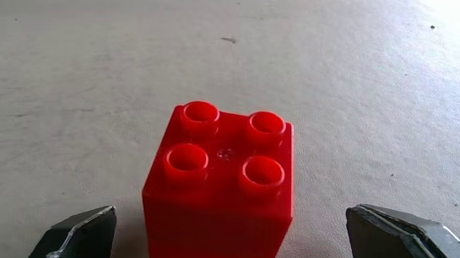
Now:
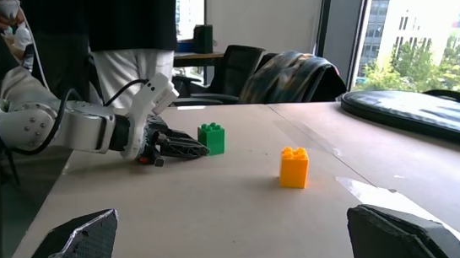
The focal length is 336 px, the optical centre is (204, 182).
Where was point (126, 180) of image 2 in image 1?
out of view
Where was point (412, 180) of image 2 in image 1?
out of view
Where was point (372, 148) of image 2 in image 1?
out of view
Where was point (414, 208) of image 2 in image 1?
out of view
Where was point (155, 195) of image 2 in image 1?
out of view
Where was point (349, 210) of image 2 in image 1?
on the gripper
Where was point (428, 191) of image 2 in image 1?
out of view
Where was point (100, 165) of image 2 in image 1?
out of view
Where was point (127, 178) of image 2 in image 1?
out of view
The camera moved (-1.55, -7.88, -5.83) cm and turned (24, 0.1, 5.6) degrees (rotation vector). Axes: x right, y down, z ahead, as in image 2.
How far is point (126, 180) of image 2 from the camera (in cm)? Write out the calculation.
Match in image 1: out of view, so can't triangulate
Depth by eye ~ 42.1 cm
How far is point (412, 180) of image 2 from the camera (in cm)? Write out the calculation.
Match in image 1: out of view, so can't triangulate
Depth by eye ~ 42.6 cm
